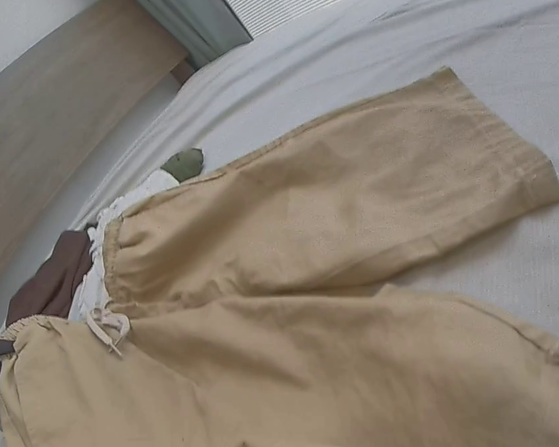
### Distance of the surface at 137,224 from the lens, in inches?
16.8

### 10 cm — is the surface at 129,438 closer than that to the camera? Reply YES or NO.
NO

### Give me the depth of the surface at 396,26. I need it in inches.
21.0

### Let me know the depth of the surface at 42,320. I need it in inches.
11.7

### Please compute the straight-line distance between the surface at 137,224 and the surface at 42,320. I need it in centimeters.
16.9

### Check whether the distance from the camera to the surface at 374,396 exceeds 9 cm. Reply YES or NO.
YES

